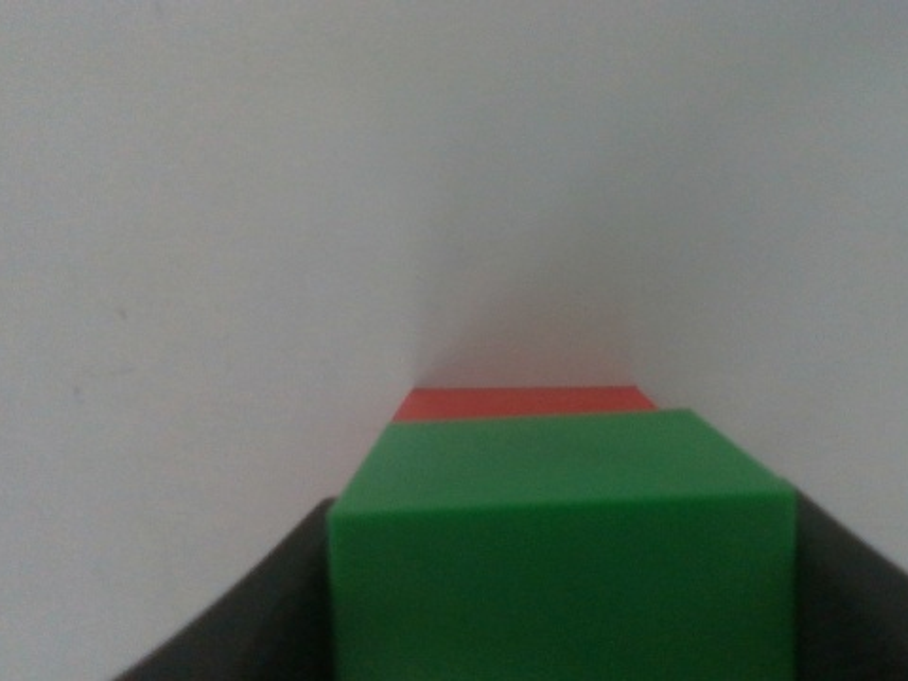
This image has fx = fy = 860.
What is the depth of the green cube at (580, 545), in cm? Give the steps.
Actual size ≈ 5.3 cm
Opposite edges: (331, 545), (793, 545)
Size in pixels = 793 - 331 = 462 px
Distance = focal length × actual size / size in pixels = 860 × 5.3 / 462 = 9.9 cm
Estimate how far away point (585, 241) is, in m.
0.188
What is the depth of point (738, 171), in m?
0.190
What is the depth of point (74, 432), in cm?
17.7
